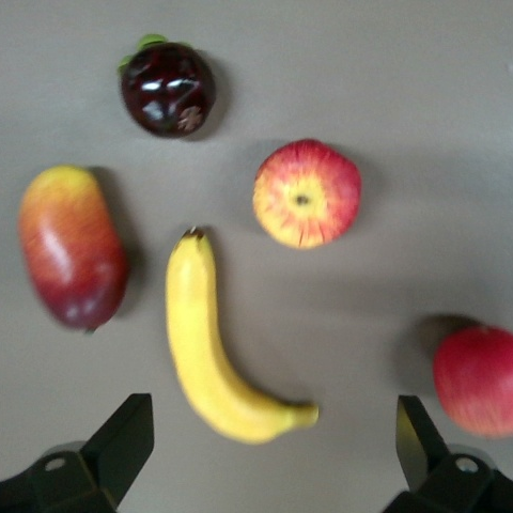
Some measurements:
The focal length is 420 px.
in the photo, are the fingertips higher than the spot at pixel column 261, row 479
yes
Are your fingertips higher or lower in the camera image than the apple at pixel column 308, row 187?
lower
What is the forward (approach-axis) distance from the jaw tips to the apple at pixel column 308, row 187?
99 millimeters
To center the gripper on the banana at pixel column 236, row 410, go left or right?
left
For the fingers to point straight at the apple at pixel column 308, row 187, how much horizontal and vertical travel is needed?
right by 15 millimeters / up by 99 millimeters
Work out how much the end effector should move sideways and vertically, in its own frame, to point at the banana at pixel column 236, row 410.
left by 41 millimeters / down by 73 millimeters
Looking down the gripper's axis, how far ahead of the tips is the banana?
162 millimeters
